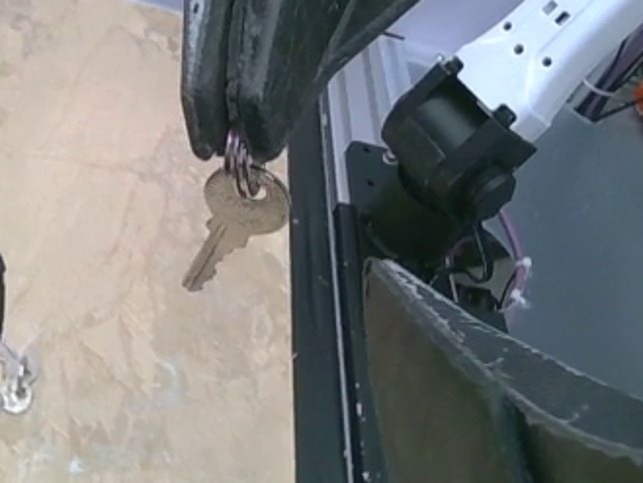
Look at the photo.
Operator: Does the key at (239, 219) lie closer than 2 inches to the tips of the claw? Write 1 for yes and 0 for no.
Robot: 1
